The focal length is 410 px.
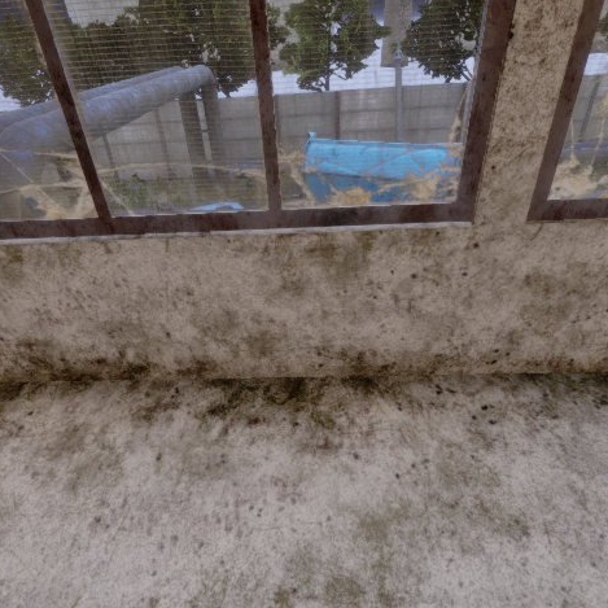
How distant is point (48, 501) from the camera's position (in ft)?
5.30

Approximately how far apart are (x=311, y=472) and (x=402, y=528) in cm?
39

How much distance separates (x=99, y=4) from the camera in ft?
234

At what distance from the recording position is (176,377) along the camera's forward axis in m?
2.17

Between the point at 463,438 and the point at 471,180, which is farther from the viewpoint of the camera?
the point at 463,438

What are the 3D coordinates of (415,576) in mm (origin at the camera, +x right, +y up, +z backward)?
(361, -884, -1345)

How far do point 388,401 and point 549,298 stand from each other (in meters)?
0.85

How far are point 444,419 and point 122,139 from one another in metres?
22.9

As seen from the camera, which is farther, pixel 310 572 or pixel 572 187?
pixel 572 187

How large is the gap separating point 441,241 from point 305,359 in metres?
0.85

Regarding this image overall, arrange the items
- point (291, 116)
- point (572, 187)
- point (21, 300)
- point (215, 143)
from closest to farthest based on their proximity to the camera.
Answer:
point (21, 300) → point (215, 143) → point (572, 187) → point (291, 116)

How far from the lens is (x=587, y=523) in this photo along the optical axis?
147 centimetres

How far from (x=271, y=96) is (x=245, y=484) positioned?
1.46 m

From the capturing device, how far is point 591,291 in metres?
1.83

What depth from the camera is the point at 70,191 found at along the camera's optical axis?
20.6 feet

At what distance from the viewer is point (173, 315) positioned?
6.39 ft

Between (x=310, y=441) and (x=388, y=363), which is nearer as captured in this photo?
(x=310, y=441)

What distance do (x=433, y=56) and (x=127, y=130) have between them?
16020mm

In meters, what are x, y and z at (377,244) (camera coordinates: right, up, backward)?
(0.30, 0.25, -1.73)

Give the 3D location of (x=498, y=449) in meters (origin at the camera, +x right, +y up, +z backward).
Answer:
(0.81, -0.60, -1.73)

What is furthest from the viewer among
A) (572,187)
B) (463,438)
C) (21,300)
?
(572,187)

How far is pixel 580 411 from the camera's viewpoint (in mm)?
1883

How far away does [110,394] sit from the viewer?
210 centimetres
